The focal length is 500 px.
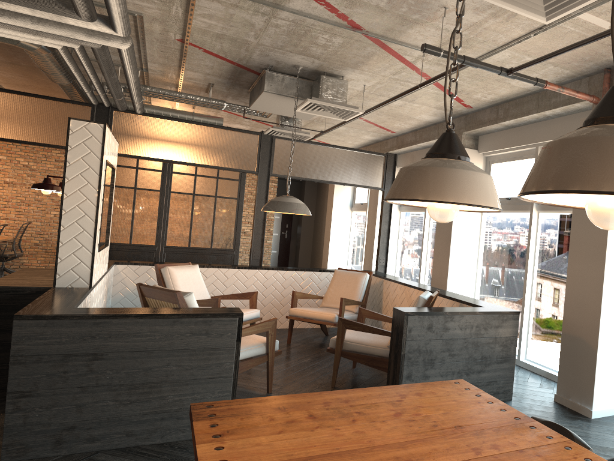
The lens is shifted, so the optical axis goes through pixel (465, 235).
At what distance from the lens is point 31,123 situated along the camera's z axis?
5.97 m

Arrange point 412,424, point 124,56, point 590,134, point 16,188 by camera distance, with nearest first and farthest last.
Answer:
point 590,134 → point 412,424 → point 124,56 → point 16,188

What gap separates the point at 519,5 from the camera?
2.65m

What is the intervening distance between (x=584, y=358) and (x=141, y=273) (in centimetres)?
521

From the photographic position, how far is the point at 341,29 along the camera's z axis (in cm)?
415

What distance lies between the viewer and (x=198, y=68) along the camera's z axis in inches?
222

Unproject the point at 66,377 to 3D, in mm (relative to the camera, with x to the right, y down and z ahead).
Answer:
(-2314, 827, 2900)

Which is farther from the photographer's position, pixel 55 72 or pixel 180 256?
pixel 180 256

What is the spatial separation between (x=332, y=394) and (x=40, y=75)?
730 cm

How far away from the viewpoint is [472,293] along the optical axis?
698cm

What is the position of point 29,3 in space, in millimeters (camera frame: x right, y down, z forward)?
(-2792, -1479, 3188)

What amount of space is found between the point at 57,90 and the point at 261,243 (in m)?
3.78

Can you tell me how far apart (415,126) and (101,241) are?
4.52 metres

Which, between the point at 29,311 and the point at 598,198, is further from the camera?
the point at 29,311

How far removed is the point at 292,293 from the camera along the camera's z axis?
6035 mm

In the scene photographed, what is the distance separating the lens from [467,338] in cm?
433

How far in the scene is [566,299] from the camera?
4687mm

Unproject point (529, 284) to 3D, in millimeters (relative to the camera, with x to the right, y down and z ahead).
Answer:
(770, 579, 5938)

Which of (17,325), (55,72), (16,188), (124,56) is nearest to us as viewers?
(17,325)

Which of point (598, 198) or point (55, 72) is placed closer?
point (598, 198)

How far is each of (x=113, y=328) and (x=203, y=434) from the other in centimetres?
196

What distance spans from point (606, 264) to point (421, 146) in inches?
183

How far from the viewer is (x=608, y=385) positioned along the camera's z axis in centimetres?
441
